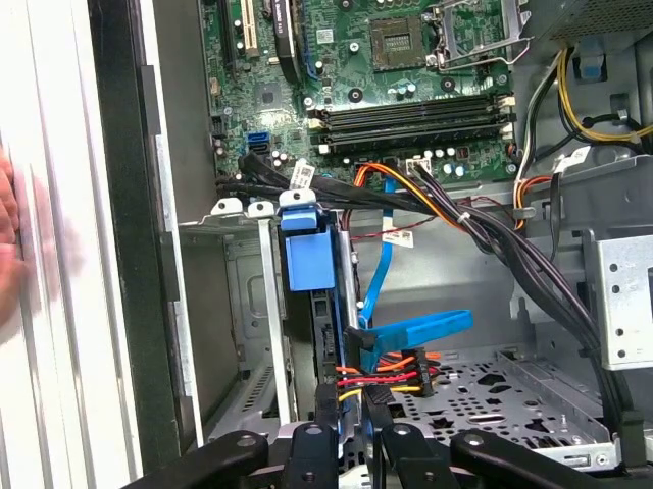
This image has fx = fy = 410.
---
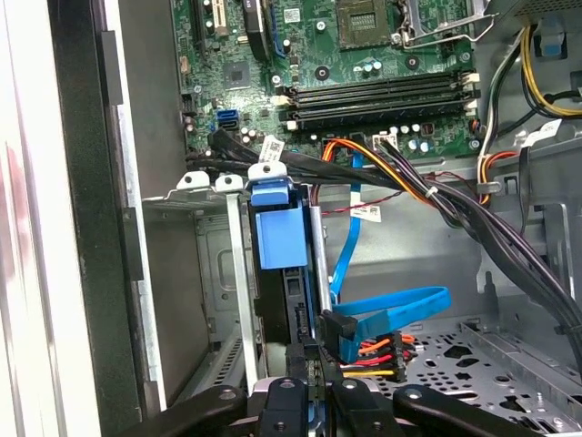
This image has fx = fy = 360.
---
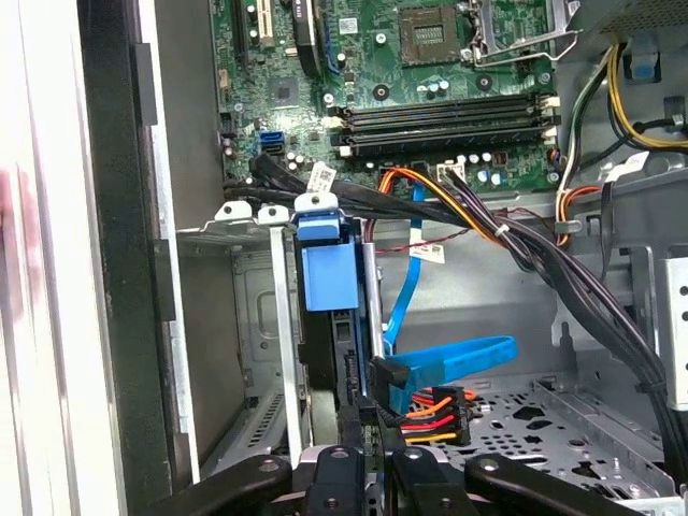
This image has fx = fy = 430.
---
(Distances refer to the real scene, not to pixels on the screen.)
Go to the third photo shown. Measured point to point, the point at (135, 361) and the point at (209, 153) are 15.7 cm apart.
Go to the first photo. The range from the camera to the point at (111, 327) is 36.1 cm.
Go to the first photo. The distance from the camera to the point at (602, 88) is 33.1 cm.
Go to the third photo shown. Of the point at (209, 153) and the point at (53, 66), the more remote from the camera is the point at (53, 66).
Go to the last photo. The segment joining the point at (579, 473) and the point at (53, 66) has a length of 45.3 cm.
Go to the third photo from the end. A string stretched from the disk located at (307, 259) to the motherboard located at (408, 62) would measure 21.8 cm.
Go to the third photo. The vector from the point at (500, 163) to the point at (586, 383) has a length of 16.9 cm.
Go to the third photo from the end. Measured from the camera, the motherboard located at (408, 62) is 32.5 cm away.
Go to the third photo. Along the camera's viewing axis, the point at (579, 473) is 20.3 cm out.
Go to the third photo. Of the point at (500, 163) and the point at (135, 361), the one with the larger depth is the point at (500, 163).
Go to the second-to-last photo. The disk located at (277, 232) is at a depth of 16.3 cm.
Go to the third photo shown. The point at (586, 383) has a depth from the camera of 30.3 cm.
